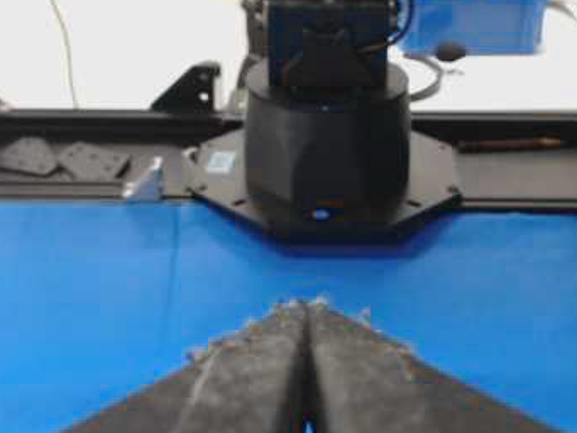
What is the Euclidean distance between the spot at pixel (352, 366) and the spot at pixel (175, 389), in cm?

About 2.0 centimeters apart.

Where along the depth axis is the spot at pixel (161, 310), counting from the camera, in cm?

Somewhere near 70.8 centimeters.

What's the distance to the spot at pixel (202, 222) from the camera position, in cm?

Roughly 81.1 centimeters.

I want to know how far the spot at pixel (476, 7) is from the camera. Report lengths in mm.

Close to 1765 millimeters.

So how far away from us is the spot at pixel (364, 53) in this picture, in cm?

Approximately 70.8 centimeters.

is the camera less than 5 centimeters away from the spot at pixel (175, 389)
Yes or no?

no

